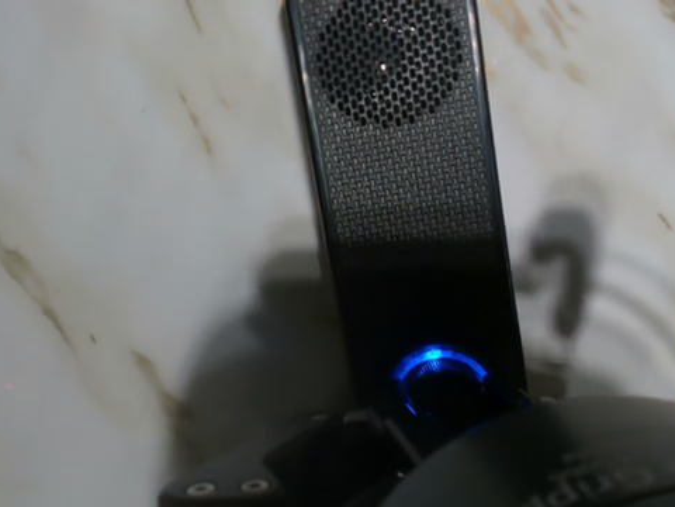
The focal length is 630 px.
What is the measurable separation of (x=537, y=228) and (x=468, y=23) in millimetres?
98

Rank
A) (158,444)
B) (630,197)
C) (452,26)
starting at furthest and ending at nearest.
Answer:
(158,444), (630,197), (452,26)

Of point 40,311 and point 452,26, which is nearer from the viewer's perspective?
point 452,26

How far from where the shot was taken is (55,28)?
25.9 cm

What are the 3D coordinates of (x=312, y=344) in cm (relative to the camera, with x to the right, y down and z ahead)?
(-1.1, 3.9, 27.2)

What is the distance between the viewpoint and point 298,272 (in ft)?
0.880

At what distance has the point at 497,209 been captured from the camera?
0.207m

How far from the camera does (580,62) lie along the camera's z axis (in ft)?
0.834

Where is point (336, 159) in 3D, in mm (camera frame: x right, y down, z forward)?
(0, -30, 205)

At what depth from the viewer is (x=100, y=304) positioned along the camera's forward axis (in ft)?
0.897

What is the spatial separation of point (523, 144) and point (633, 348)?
0.097 m

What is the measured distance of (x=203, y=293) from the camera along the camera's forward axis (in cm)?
27.1

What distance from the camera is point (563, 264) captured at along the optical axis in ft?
0.865

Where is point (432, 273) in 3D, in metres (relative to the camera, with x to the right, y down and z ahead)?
(0.031, 0.007, 0.209)

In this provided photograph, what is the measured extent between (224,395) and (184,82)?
13.3 centimetres

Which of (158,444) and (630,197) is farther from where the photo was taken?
(158,444)

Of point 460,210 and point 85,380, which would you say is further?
point 85,380

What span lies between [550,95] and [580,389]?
0.123 metres

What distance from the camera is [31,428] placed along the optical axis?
28.2 cm

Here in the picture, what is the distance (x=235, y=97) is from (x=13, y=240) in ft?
0.368

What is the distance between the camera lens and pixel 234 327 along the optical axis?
0.272 metres

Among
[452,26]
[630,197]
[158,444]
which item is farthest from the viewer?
[158,444]

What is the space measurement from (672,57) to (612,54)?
0.024m
